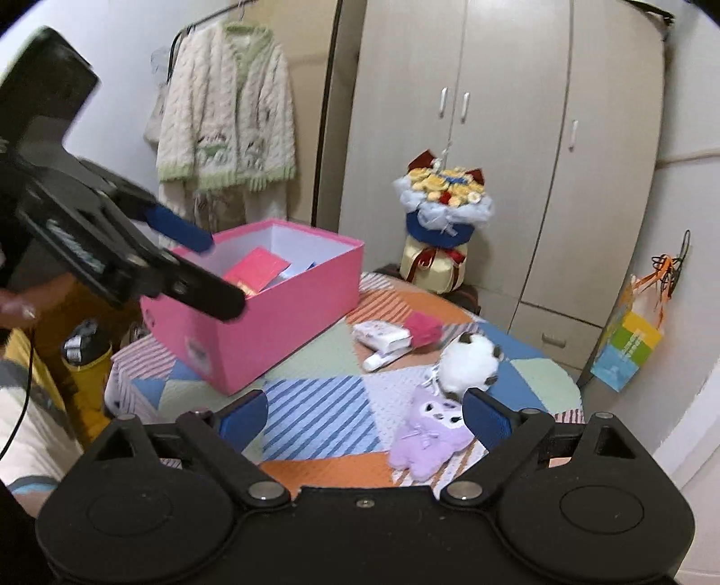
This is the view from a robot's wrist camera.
The distance between the lens and the surface at 510,443 is 7.5 centimeters.
The camera is separated from the surface at 139,366 by 36.8 centimeters.
With the surface at 373,504 set to zero depth, the surface at 140,398 sits at 27.0 centimeters.
Relative to the camera, the surface at 294,457 sits at a depth of 30.6 centimeters.
When the surface at 532,164 and the surface at 168,72 are compared by distance to the camera, the closer is the surface at 532,164.
